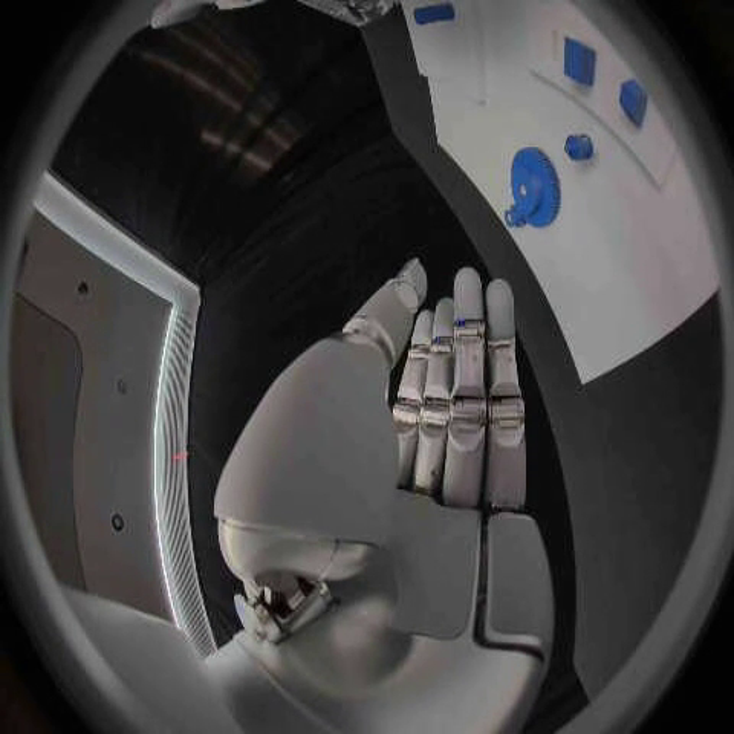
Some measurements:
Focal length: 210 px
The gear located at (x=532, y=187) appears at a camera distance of 12.2cm.
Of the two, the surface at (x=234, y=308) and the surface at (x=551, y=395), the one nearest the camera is the surface at (x=551, y=395).
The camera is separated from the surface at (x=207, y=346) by 118.6cm.
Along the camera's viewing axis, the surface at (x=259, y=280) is 116.3cm out.
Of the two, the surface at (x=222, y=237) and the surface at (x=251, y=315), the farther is the surface at (x=222, y=237).
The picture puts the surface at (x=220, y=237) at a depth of 126.9cm.
